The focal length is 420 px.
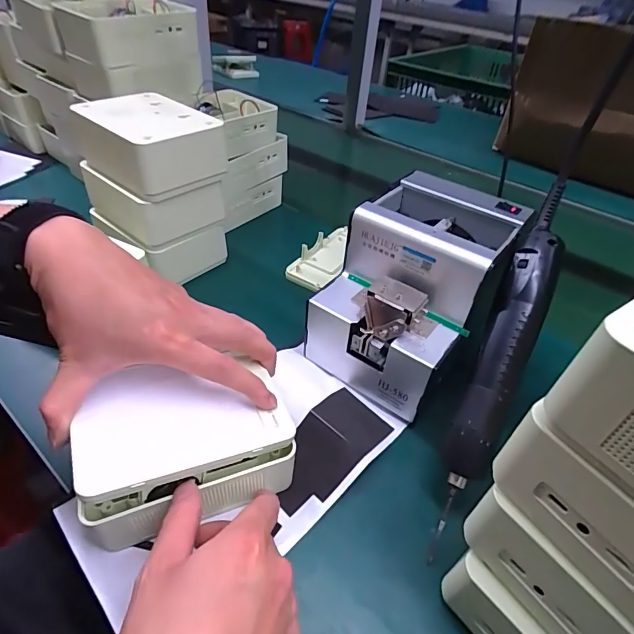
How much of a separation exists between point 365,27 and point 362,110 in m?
0.181

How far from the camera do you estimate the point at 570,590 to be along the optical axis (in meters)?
0.197

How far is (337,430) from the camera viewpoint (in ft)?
1.127

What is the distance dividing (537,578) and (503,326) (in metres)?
0.165

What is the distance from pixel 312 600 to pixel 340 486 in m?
0.075

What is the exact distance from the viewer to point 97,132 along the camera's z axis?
413 millimetres

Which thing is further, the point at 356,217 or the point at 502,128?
the point at 502,128

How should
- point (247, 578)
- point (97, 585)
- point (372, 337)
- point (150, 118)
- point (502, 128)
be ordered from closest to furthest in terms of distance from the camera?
1. point (247, 578)
2. point (97, 585)
3. point (372, 337)
4. point (150, 118)
5. point (502, 128)

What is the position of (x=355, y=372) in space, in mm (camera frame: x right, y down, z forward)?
(37, 53, 391)

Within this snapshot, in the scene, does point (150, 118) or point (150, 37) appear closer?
point (150, 118)

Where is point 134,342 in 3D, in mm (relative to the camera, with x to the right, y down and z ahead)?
(-111, 16, 253)

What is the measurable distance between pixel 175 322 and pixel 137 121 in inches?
10.31

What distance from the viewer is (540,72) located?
2.642 ft

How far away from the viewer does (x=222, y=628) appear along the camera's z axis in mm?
184

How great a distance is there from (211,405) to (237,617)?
0.439ft

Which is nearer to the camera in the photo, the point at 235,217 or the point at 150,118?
the point at 150,118

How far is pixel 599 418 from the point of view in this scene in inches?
6.21

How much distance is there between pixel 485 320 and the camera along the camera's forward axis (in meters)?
0.333

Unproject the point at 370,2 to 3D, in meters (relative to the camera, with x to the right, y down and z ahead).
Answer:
(0.096, -0.567, 0.749)

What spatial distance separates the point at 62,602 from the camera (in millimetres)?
369

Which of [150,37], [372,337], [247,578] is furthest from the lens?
[150,37]

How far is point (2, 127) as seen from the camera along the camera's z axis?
783 millimetres

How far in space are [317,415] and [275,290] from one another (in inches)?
8.18
